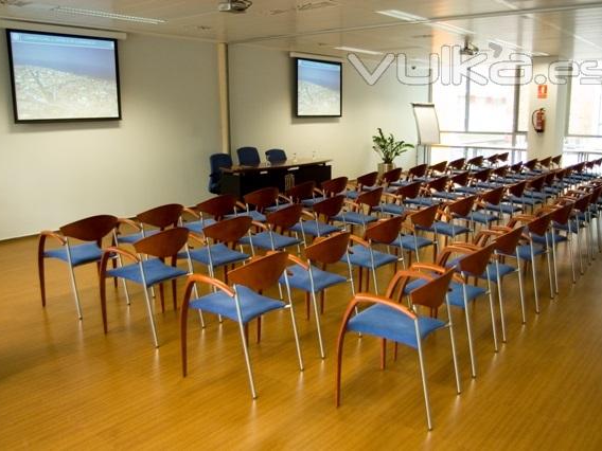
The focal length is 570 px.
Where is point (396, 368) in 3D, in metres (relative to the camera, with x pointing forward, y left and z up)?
(3.91, -0.66, -0.99)

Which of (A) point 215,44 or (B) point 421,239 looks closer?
(B) point 421,239

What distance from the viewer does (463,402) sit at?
3.44 meters

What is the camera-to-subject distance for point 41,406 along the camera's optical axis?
136 inches

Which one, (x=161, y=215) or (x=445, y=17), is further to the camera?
(x=445, y=17)

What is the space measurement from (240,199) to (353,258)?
4336 mm

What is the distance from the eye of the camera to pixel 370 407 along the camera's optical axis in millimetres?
3400

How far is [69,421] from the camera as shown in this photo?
328 centimetres

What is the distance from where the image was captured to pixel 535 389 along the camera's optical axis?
11.7 ft

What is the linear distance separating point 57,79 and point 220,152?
3.29 meters

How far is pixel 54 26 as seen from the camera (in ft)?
26.2

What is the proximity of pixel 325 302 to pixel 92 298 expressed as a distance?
2215mm

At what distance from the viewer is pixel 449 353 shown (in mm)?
4150

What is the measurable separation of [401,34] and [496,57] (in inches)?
169

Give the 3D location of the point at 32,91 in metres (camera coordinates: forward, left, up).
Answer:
(7.88, 3.69, 1.84)

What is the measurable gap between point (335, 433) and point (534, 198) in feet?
19.5

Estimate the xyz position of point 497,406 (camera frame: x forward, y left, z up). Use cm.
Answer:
(339, -118, -109)

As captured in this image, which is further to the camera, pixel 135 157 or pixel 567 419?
pixel 135 157

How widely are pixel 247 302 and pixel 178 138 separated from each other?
679 centimetres

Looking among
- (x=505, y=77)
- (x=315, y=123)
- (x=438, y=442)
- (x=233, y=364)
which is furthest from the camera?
(x=505, y=77)

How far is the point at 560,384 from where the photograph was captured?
3632 millimetres

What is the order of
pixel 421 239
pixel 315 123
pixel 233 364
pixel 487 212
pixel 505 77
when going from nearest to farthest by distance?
pixel 233 364
pixel 421 239
pixel 487 212
pixel 315 123
pixel 505 77

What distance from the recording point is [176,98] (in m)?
9.82
